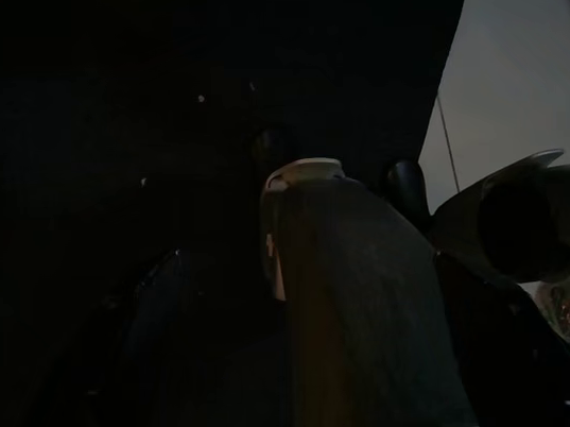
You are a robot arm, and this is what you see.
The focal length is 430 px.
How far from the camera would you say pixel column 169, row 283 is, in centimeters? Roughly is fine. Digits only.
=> 10
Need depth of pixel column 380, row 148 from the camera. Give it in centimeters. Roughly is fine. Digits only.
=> 61
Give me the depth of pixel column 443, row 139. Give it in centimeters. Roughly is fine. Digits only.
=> 64
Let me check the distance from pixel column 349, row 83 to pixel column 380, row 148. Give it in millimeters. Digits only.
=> 101
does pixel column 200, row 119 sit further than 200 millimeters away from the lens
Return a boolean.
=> True
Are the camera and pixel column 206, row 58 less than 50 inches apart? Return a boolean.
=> True
